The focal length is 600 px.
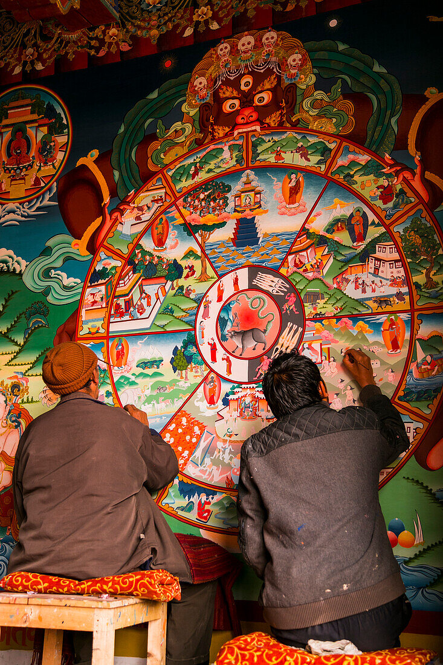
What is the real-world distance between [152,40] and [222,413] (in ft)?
7.45

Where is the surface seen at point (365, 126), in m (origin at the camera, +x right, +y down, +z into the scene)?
(0.71, -1.02, 2.99)

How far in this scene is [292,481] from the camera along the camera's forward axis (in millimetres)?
2029

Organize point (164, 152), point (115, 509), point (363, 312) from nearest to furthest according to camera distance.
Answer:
1. point (115, 509)
2. point (363, 312)
3. point (164, 152)

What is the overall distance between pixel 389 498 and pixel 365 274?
1035 millimetres

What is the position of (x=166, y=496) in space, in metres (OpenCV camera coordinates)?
(-0.28, 0.85, 3.11)

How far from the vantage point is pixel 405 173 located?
288 centimetres

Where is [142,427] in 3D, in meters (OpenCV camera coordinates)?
(-0.34, 0.41, 2.61)

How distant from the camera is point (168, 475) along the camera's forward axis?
9.05 ft

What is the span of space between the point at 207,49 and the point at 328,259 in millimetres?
1475

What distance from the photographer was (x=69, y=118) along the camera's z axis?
3.78m

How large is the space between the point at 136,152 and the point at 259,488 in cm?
224

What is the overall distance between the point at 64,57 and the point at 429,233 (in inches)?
103

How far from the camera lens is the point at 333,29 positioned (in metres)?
3.15

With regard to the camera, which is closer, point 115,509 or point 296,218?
point 115,509

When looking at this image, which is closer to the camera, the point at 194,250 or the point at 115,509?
the point at 115,509

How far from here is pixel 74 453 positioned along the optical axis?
2.41 meters

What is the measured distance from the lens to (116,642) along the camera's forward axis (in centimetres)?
298

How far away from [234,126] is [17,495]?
85.8 inches

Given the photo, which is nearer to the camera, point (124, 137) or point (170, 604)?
point (170, 604)

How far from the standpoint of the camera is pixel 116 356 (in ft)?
11.0

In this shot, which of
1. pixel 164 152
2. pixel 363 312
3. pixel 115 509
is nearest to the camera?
pixel 115 509

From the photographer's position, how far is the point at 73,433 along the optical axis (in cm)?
245
